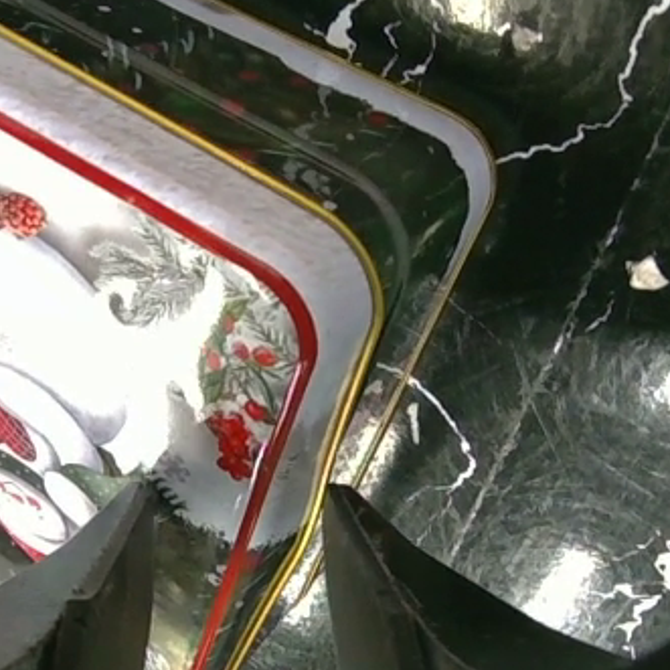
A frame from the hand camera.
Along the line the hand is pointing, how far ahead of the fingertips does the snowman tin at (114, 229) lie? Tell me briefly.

14 millimeters from the fingertips.

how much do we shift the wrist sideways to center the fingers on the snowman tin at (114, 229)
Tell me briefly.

I'd say 18 millimeters to the left.

